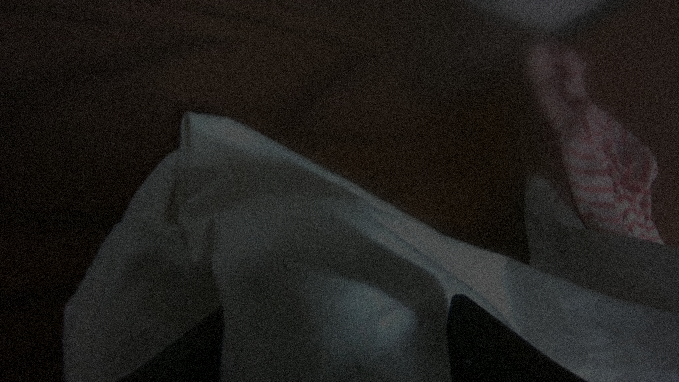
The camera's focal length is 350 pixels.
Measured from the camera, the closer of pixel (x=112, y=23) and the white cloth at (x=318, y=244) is the white cloth at (x=318, y=244).
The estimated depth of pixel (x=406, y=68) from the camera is twenty-four centimetres.
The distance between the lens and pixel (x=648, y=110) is fifty-seven centimetres.
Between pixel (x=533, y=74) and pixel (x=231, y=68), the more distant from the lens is pixel (x=533, y=74).
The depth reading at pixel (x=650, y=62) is fifty-six centimetres.
